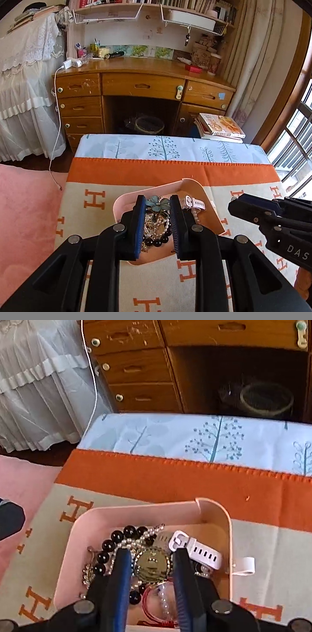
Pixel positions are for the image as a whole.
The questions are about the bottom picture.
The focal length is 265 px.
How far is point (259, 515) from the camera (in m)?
0.283
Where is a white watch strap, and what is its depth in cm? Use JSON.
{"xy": [200, 548], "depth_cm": 22.9}
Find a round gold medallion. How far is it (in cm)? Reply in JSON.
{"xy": [152, 564], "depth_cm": 12.8}
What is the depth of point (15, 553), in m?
0.355
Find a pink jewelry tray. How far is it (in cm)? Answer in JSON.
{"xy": [225, 535], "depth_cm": 24.2}
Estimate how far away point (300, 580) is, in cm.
22.6
